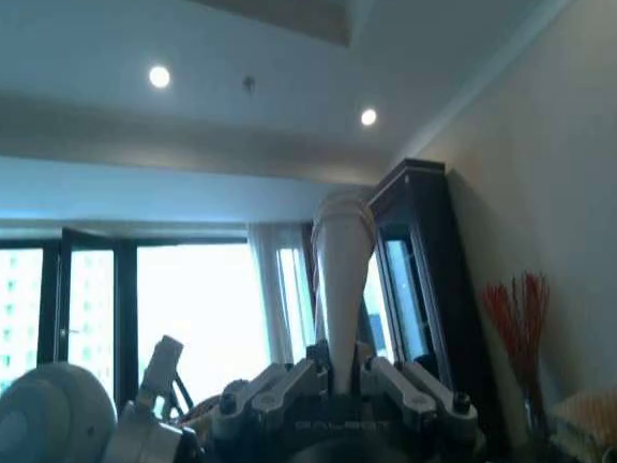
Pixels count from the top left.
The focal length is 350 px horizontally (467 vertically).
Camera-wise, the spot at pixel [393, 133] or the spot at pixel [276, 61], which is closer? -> The spot at pixel [276, 61]
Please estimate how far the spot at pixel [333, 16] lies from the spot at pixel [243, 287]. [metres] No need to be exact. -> About 2.4 m
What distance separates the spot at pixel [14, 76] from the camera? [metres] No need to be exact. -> About 2.1 m
